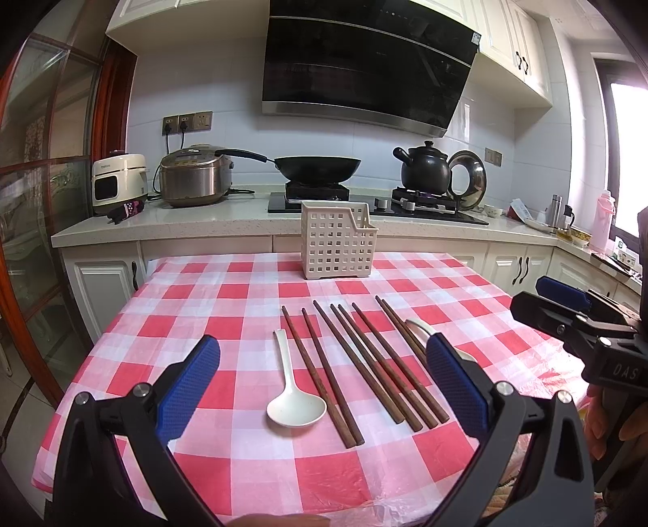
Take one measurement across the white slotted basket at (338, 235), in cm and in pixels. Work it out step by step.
Actual span: about 14.8 cm
Edge pixels: (301, 239), (376, 239)
Apparent span = 376 - 301 = 75 px
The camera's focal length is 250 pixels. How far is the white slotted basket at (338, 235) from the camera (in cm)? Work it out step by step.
Depth = focal length * actual span / apparent span = 250 * 14.8 / 75 = 49.3 cm
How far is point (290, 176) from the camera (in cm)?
79.7
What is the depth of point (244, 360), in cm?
27.8
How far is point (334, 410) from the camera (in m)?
0.220
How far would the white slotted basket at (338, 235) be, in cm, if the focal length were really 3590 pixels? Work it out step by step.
Depth = focal length * actual span / apparent span = 3590 * 14.8 / 75 = 708.4 cm
